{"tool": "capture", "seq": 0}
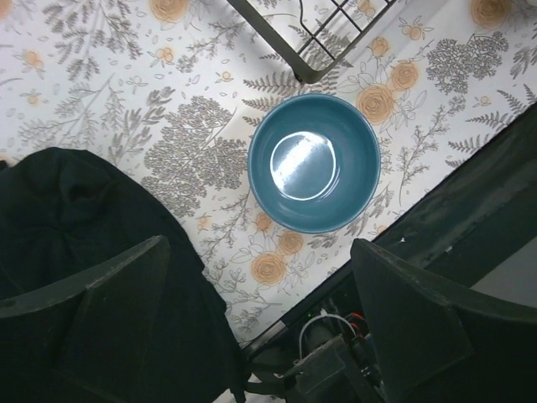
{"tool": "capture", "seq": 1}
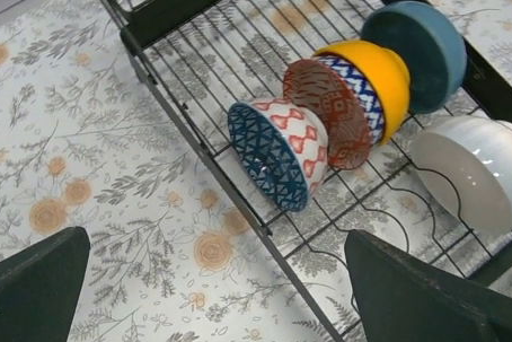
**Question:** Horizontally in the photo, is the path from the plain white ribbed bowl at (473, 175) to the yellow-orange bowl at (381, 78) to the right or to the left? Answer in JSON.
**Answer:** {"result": "left"}

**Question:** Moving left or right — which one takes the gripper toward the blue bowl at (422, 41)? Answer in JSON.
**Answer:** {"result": "right"}

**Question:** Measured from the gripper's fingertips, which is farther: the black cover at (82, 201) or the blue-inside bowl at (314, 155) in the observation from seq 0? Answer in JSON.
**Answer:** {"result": "black cover"}

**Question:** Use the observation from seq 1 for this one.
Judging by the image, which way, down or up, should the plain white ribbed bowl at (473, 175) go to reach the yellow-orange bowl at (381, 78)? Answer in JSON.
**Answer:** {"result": "up"}

